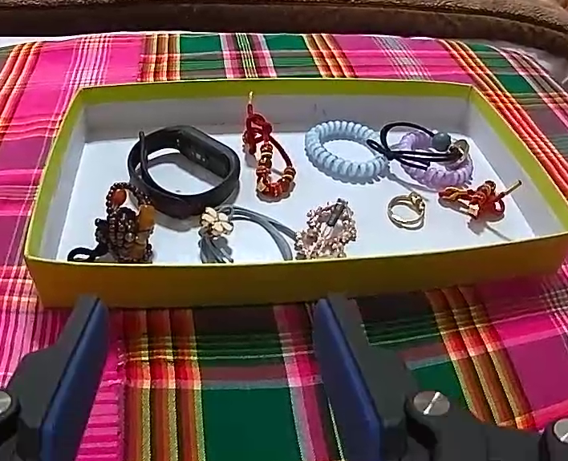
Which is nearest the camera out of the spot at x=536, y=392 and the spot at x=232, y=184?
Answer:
Pretty sure it's the spot at x=536, y=392.
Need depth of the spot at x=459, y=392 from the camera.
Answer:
About 7.9 inches.
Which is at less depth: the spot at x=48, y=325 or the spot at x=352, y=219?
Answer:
The spot at x=48, y=325 sits closer.
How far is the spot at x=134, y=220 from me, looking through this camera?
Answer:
Around 8.8 inches.
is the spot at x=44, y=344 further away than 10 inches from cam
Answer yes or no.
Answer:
no
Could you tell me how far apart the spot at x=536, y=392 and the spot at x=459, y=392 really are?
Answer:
Just about 1.6 inches.
